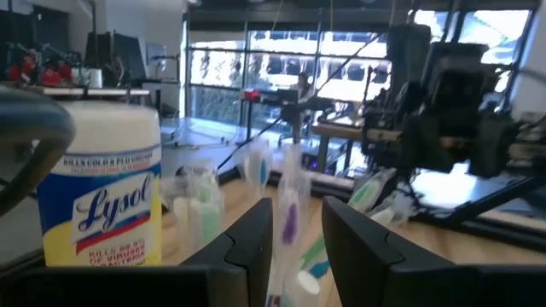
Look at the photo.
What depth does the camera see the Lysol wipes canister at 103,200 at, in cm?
Looks like 24.0 cm.

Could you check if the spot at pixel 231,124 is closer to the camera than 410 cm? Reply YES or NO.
NO.

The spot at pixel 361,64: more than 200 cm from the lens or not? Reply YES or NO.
YES.

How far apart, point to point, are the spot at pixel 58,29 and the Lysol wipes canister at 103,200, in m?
The distance is about 4.840 m.

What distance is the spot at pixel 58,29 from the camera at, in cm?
It's roughly 374.9 cm from the lens.

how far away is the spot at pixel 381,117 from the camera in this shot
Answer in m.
About 0.320 m from the camera.

